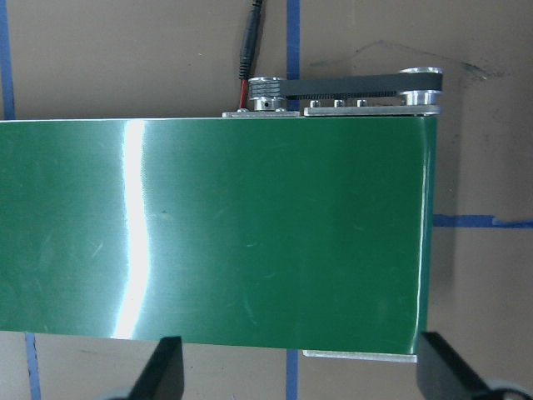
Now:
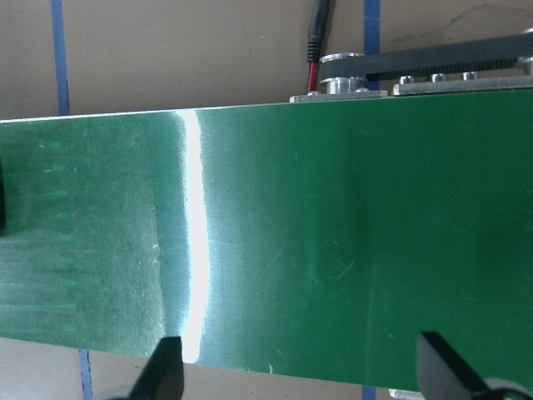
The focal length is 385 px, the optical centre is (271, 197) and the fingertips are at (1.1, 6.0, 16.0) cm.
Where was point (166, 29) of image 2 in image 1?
[112, 41]
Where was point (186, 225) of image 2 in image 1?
[126, 221]
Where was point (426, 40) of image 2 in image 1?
[336, 66]
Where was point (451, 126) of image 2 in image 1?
[347, 142]
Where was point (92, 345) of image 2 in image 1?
[39, 328]
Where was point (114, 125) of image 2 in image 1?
[60, 130]
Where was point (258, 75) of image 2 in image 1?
[196, 88]
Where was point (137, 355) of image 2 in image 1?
[83, 337]
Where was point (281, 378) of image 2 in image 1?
[219, 351]
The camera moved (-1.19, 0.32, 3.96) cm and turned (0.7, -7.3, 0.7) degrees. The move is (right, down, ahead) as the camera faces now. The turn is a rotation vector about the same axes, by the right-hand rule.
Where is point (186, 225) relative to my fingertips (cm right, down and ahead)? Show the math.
In image 1: (126, 221)
Lens distortion: small
With the camera's turn undone = (126, 221) rotated by (-0.7, 7.3, -0.7) degrees = (180, 226)
Shift in x = 180 - 186 = -6 px, too small to triangulate
Depth ~ 22.6 cm
Right of the camera = (x - centre x) * depth / focal length = (186 - 271) * 22.6 / 385 = -5.0 cm
Down from the camera = (y - centre y) * depth / focal length = (225 - 197) * 22.6 / 385 = 1.6 cm
From the fingertips = (right, down, depth) - fingertips = (-5.0, 1.6, 22.6) - (1.1, 6.0, 16.0) = (-6.1, -4.4, 6.6) cm
Between the fingers? no
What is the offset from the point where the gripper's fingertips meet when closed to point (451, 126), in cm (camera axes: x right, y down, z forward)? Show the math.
In image 1: (347, 142)
Lens distortion: small
With the camera's turn undone = (347, 142) rotated by (-0.7, 7.3, -0.7) degrees = (399, 144)
Shift in x = 399 - 451 = -52 px
Pixels from centre = 399 - 271 = 128 px
Depth = (focal length * move right - pixels from centre * move ahead) / shift = (385 * (-1.19) - 128 * 3.96) / (-52) = (-458.15 - 506.88) / (-52) = -965.03 / (-52) = 18.6 cm
Right of the camera = (x - centre x) * depth / focal length = (451 - 271) * 18.6 / 385 = 8.7 cm
Down from the camera = (y - centre y) * depth / focal length = (126 - 197) * 18.6 / 385 = -3.4 cm
From the fingertips = (right, down, depth) - fingertips = (8.7, -3.4, 18.6) - (1.1, 6.0, 16.0) = (7.6, -9.4, 2.6) cm
Between the fingers? no
